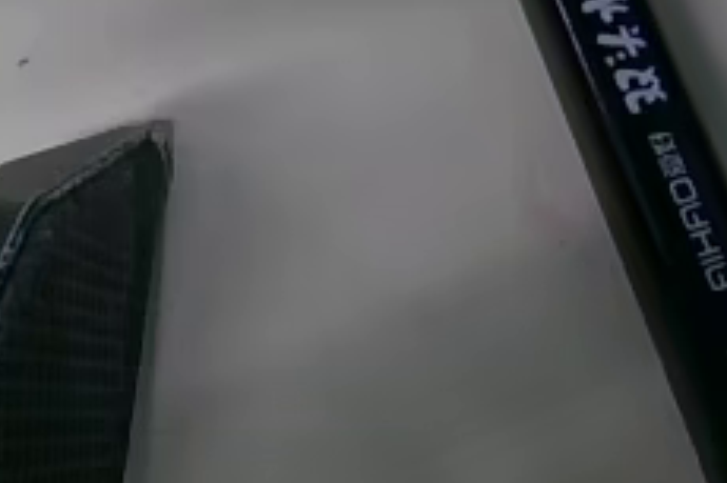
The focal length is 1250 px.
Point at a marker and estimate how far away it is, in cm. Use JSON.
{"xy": [614, 36], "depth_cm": 10.7}
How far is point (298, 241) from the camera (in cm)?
10.9
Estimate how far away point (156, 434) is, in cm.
10.1
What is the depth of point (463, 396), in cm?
10.7
